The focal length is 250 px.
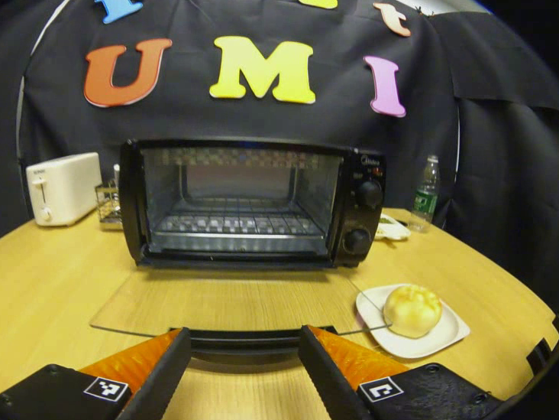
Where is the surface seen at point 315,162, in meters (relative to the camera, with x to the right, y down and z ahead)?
(0.045, -0.066, 0.294)

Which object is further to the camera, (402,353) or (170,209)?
(170,209)

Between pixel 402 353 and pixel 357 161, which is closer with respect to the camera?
pixel 402 353

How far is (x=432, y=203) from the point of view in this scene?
0.505 meters

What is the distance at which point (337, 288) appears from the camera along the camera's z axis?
29.9 cm

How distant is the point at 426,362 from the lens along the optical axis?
6.54 inches

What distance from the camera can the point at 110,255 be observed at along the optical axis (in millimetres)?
307

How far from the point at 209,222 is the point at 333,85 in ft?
2.146

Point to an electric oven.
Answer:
[252, 204]

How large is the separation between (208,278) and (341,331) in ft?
0.588

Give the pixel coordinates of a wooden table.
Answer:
(15, 300)

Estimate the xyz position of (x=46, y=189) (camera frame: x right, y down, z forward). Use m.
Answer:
(-0.457, -0.062, 0.319)

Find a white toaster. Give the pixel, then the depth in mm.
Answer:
(63, 187), 340 mm

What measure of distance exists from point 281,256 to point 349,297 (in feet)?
0.359

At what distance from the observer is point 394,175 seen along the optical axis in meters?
0.823

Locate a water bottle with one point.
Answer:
(424,193)

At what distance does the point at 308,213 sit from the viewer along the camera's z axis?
43.7 centimetres

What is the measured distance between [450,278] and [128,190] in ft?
1.661

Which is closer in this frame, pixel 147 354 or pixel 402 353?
pixel 147 354

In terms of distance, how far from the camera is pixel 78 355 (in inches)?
4.89

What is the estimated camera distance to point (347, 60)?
2.237ft
